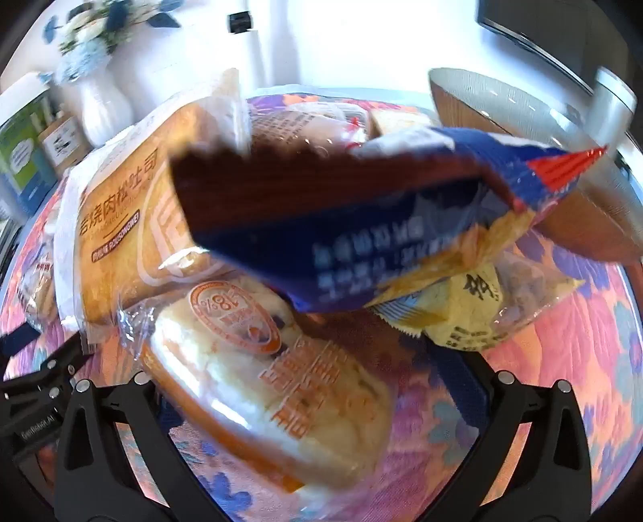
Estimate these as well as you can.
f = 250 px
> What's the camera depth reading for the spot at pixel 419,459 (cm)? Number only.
7.7
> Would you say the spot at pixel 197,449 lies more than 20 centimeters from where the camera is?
nope
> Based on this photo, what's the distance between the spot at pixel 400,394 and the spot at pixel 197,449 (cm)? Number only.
9.9
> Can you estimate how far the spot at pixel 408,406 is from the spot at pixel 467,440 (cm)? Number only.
3.8
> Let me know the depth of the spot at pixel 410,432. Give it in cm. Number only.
8.5
